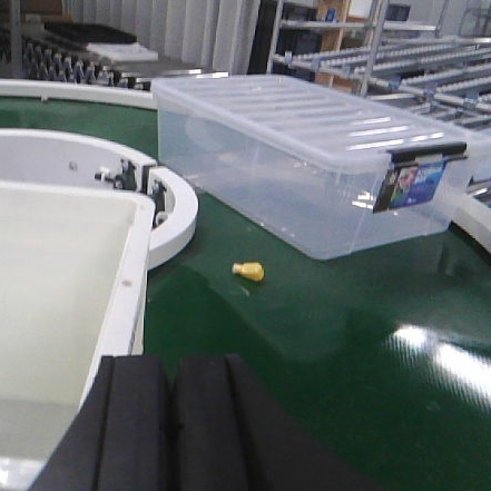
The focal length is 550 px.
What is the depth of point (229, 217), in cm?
97.5
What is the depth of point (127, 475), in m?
0.09
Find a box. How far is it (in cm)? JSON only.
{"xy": [342, 173], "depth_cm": 78.8}
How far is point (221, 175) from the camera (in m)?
1.04
